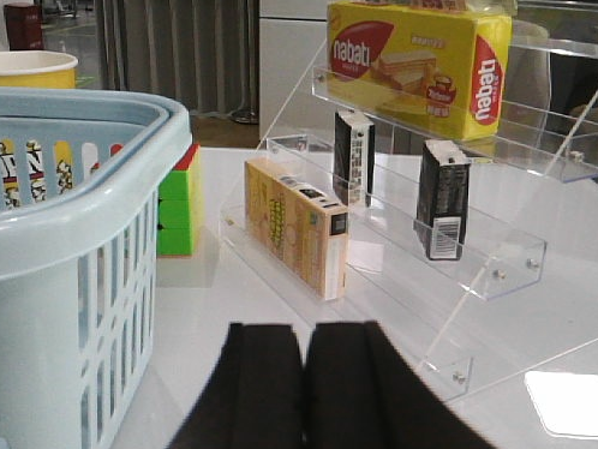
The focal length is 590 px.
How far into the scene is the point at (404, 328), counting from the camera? approximately 483 mm
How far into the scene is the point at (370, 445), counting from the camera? approximately 82 mm
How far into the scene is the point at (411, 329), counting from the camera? approximately 482 mm
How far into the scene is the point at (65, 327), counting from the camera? approximately 250 mm
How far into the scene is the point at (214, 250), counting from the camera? approximately 598 mm
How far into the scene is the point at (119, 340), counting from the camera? approximately 330 mm
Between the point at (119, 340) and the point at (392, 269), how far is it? approximately 308 mm
